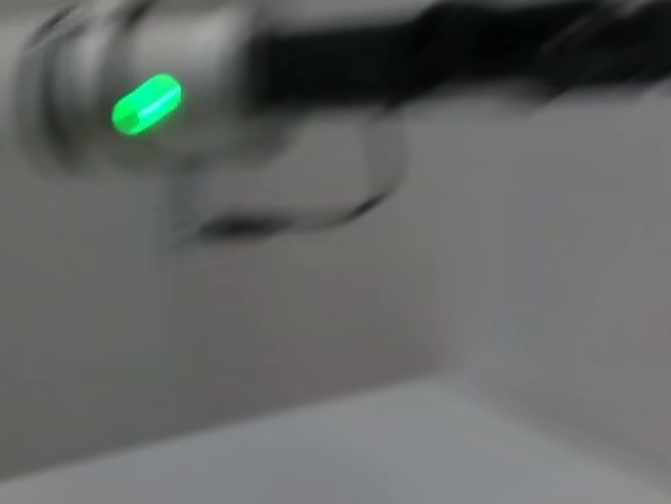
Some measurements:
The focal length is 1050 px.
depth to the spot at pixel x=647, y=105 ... 58.3 cm
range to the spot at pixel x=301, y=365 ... 103.2 cm
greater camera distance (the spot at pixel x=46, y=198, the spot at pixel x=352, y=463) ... the spot at pixel x=46, y=198
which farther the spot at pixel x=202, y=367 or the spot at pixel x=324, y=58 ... the spot at pixel x=202, y=367
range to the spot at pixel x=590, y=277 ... 65.4 cm
